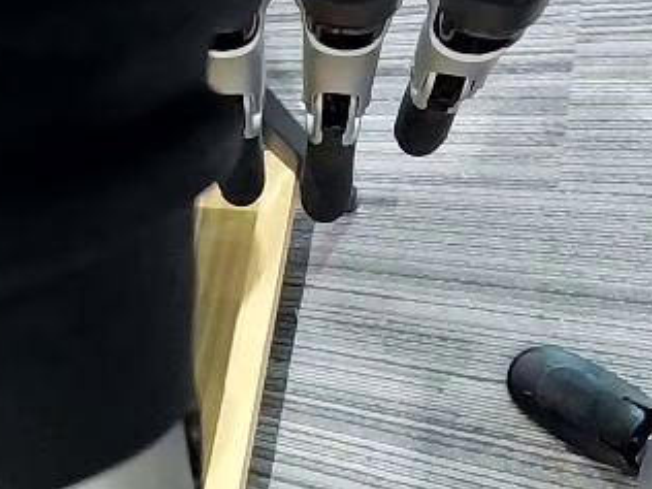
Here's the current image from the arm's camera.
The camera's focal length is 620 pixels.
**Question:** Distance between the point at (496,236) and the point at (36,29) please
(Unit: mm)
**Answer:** 552mm

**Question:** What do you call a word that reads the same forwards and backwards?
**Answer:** A word that reads the same in both directions is called a palindrome.

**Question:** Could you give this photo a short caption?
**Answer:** Robot fingers beside a wooden edge

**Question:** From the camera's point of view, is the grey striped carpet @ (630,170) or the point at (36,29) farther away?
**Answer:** the grey striped carpet @ (630,170)

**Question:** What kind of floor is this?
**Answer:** Grey striped carpet

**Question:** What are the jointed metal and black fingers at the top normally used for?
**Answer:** Gripping and handling objects

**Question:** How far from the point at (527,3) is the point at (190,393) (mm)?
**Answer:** 72mm

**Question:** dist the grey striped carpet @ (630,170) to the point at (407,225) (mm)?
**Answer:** 193mm

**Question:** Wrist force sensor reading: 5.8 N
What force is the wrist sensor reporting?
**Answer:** The wrist sensor is reporting a force of 5.8 N.

